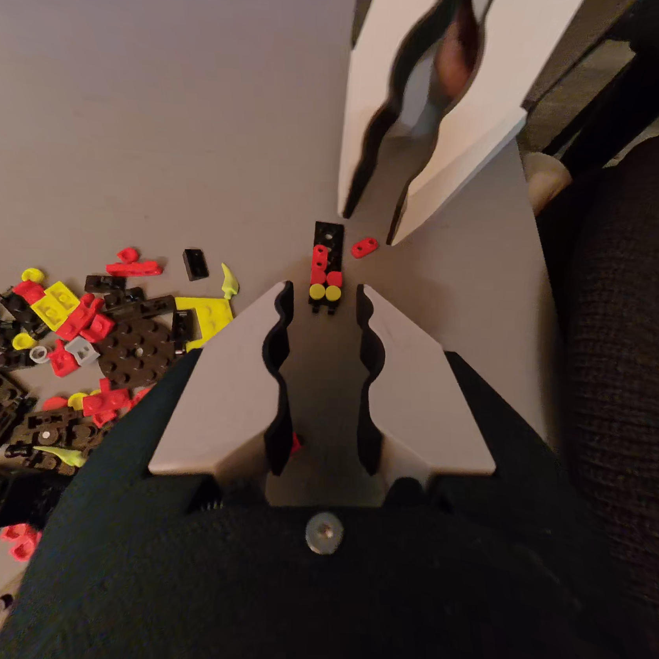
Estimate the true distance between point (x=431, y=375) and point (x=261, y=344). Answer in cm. ~5.0 centimeters
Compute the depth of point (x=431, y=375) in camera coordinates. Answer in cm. Maybe 8.6 centimeters.
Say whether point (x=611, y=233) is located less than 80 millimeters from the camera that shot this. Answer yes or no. no
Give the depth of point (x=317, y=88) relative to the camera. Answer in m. Point (x=317, y=88) sits about 0.204 meters away.
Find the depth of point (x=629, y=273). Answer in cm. Roughly 14.6 centimeters.
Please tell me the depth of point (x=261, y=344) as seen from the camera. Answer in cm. I'd estimate 9.6 centimeters.
